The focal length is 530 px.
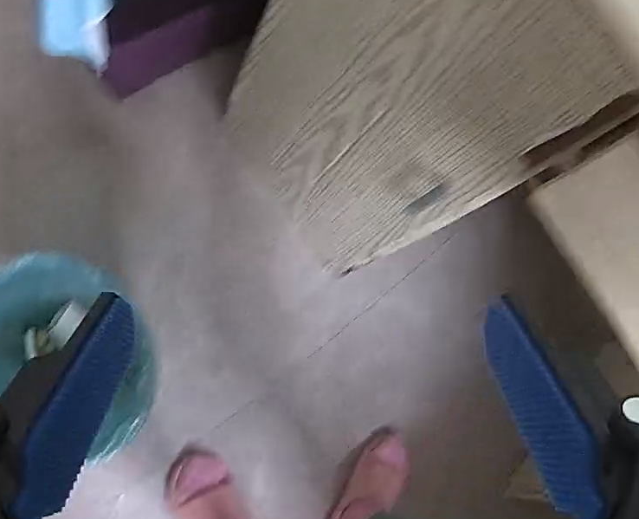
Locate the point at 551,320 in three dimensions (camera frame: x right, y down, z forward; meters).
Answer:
(0.498, 0.144, 1.077)

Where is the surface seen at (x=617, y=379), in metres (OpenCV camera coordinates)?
(0.619, 0.274, 0.977)

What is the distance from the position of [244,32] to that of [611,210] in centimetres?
79.4

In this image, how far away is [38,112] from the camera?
818 mm

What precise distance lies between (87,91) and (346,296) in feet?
1.941

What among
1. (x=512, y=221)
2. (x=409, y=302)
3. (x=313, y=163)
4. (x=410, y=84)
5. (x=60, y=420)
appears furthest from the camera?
(x=512, y=221)

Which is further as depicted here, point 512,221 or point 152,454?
point 512,221

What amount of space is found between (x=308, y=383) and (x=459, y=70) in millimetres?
595

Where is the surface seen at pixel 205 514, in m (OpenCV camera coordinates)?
(-0.169, 0.397, 0.741)

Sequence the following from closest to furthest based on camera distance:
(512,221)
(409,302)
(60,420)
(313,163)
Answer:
(60,420) → (313,163) → (409,302) → (512,221)

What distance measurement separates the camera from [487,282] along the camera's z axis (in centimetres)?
104.0

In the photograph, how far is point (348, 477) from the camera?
2.859ft

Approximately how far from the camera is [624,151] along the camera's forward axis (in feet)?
1.000

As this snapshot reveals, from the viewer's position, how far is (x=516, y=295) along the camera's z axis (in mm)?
1060

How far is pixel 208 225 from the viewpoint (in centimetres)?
88.5

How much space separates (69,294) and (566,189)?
1.924 feet

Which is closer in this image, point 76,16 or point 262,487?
point 76,16

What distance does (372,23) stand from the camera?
1.615 feet

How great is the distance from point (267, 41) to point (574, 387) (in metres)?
0.658

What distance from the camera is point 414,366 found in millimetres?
953

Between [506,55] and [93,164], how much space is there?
0.696 meters

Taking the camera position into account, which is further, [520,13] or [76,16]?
[76,16]

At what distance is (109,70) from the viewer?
73.0cm
